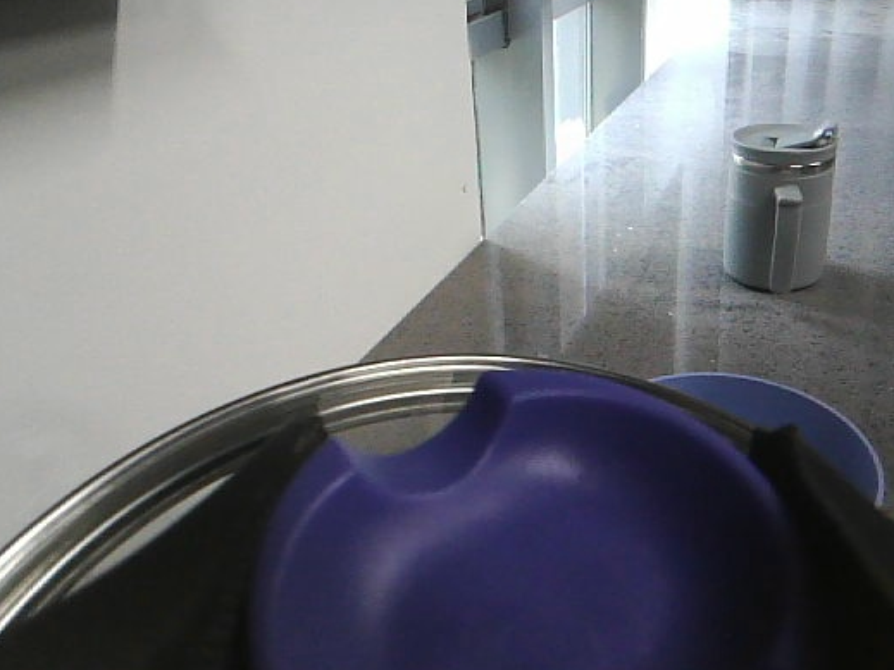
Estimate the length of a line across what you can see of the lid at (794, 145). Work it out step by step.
Physical span ≈ 7.9 cm
Endpoints: (732, 145), (836, 145)
Span in the image = 836 - 732 = 104 px
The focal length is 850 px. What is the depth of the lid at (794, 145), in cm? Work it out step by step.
Distance from the camera = focal length × physical span / span in the image = 850 × 7.9 / 104 = 64.6 cm
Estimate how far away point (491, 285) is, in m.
0.724
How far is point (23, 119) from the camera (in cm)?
34.0
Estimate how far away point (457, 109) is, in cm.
71.7
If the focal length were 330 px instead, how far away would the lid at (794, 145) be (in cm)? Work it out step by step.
Distance from the camera = focal length × physical span / span in the image = 330 × 7.9 / 104 = 25.1 cm
